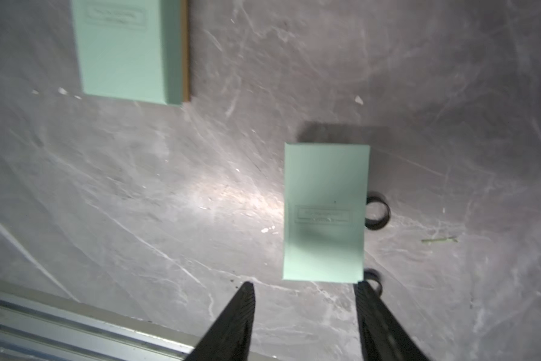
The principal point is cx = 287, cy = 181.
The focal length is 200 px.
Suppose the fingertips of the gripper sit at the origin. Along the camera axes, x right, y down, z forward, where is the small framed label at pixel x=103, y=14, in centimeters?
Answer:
(-10.5, -13.1, 1.3)
